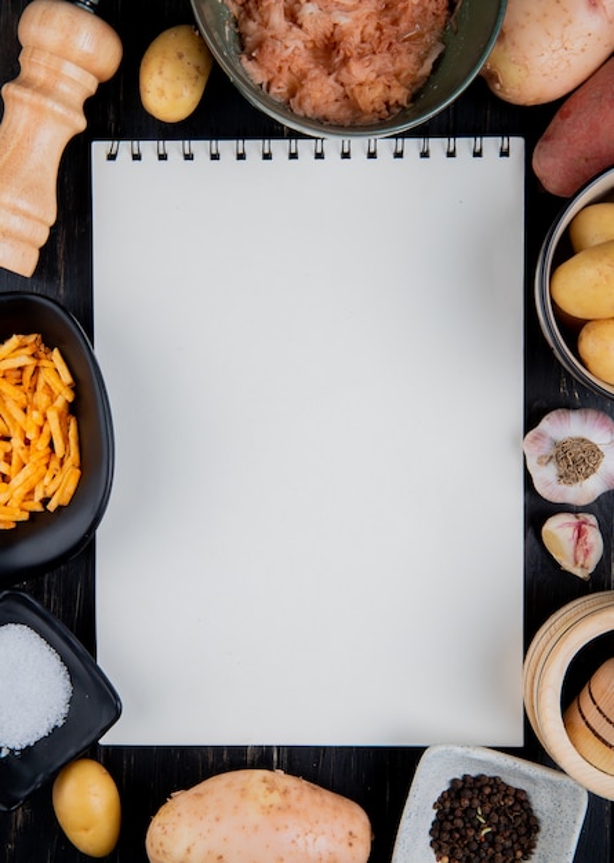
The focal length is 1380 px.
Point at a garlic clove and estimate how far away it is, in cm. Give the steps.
Location: (574, 542)
Opposite edges: (556, 514), (592, 571)
Span in the image = sqrt((592 - 556)**2 + (571 - 514)**2) = 67 px
True span ~ 3.2 cm
Depth = focal length * true span / span in the image = 1380 * 3.2 / 67 = 65.9 cm
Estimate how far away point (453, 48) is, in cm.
62.9
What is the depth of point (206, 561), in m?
0.678
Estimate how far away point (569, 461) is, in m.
0.654
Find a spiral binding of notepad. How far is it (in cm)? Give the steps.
Location: (313, 146)
Opposite edges: (106, 152), (509, 146)
Span in the image = sqrt((509 - 106)**2 + (152 - 146)**2) = 403 px
True span ~ 19.6 cm
Depth = focal length * true span / span in the image = 1380 * 19.6 / 403 = 67.1 cm
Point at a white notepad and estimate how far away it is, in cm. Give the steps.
Location: (312, 440)
Opposite edges: (304, 142), (316, 742)
Span in the image = sqrt((316 - 304)**2 + (742 - 142)**2) = 600 px
True span ~ 29.4 cm
Depth = focal length * true span / span in the image = 1380 * 29.4 / 600 = 67.6 cm
